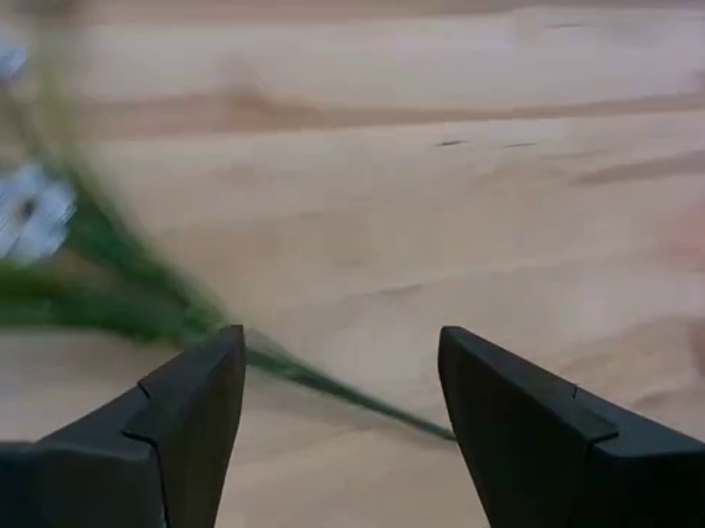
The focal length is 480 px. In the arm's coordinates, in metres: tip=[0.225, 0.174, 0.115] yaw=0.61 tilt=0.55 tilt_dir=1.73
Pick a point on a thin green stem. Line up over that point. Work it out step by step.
Thin green stem: at (52, 272)
Going straight down, the gripper lands at: (259, 342)
Error right in the image ≈ -0.090 m
Error up in the image ≈ 0.030 m
Image right, in the arm's axes = (cos(yaw), sin(yaw)) = (cos(0.61), sin(0.61)) = (0.820, 0.573)
Image up, in the arm's axes = (-sin(yaw), cos(yaw)) = (-0.573, 0.820)
Move = error right × image right + error up × image up = -0.090 × (0.820, 0.573) + 0.030 × (-0.573, 0.820) = (-0.091, -0.027) m
Goal = tip + move = (0.225, 0.174) + (-0.091, -0.027) = (0.134, 0.147) m
Distance to move = √((-0.091)² + (-0.027)²) = 0.095 m
Lined up already (within 0.02 m)? 0.095 ≥ 0.02, so no
